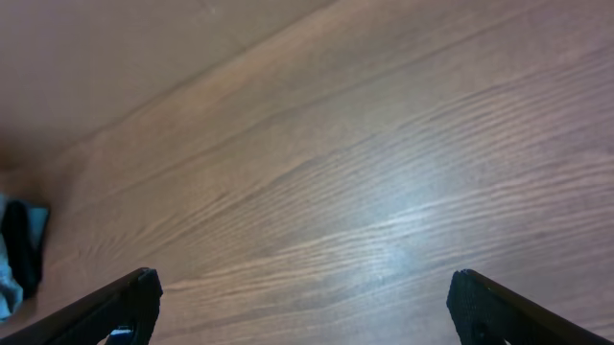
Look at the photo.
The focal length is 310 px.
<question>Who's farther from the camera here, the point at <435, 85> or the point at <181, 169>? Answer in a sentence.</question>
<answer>Comparing the point at <181, 169> and the point at <435, 85>, the more distant object is the point at <181, 169>.</answer>
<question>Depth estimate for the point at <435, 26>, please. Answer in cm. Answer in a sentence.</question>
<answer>Measured from the camera, the point at <435, 26> is 45.7 centimeters away.</answer>
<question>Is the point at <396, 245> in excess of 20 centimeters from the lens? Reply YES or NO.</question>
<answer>YES</answer>
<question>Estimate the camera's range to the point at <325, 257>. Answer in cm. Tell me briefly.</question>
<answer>The point at <325, 257> is at a depth of 44.2 centimeters.</answer>
